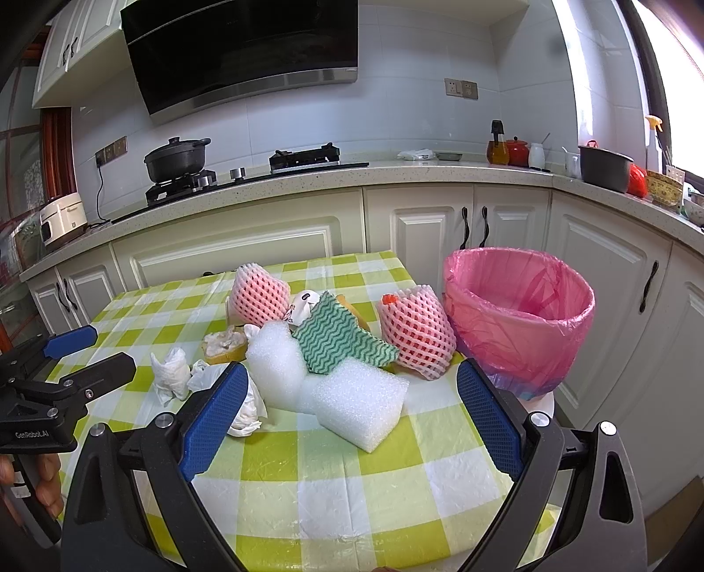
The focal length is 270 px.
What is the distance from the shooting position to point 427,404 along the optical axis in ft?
0.86

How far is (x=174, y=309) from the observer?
19.10 inches

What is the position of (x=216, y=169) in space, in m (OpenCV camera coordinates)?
(-0.610, -0.541, 1.012)

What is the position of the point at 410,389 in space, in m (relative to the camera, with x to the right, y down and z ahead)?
(0.063, 0.108, 0.282)

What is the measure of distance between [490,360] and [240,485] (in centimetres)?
31.0

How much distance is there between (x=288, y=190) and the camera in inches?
21.81

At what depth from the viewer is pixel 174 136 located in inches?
35.37

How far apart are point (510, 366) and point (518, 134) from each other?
1194mm

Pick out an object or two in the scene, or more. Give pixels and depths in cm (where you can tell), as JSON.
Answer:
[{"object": "green wavy cloth", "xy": [339, 336], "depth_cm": 29.8}, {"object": "dark pot", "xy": [605, 167]}, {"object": "pink liner", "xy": [519, 317], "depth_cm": 25.2}]

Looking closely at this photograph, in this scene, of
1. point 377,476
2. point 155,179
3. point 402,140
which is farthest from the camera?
point 402,140

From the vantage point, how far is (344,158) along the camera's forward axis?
3.484ft

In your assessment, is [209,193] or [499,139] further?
[499,139]

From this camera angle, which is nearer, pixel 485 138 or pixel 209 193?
pixel 209 193

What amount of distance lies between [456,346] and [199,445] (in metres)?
0.32

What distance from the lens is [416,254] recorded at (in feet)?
2.28

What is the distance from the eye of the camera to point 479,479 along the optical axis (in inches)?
6.90

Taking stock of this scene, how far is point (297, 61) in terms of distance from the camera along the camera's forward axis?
2.441 ft

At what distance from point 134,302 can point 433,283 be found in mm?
820
